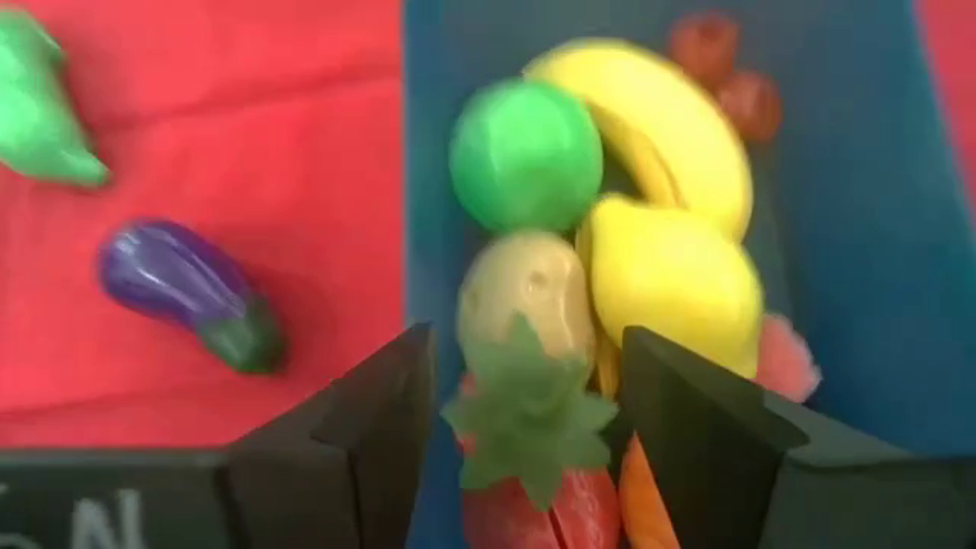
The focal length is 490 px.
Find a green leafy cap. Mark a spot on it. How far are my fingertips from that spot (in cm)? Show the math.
Where the fingertips would meet: at (534, 355), depth ≈ 10.9 cm
Green leafy cap: at (532, 456), depth ≈ 11.1 cm
Ahead = object depth − fingertip depth = 11.1 − 10.9 = 0.2 cm
Right of the fingertips ≈ 0.0 cm
Down from the fingertips ≈ 2.3 cm
Distance = √(ahead² + right² + down²) = √(0.2² + 0.0² + 2.3²) = 2.3 cm
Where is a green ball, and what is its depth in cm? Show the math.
Location: (525, 156)
Edges: (449, 157), (603, 157)
Span in the image = 603 − 449 = 154 px
Actual span ≈ 4.8 cm
Depth = focal length × actual span / span in the image = 490 × 4.8 / 154 = 15.3 cm
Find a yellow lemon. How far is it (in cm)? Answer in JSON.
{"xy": [670, 275], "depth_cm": 13.2}
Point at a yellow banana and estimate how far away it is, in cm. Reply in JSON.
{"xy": [670, 124], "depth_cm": 15.2}
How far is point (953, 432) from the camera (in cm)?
10.9
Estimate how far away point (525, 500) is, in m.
0.122
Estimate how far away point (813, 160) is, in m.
0.151
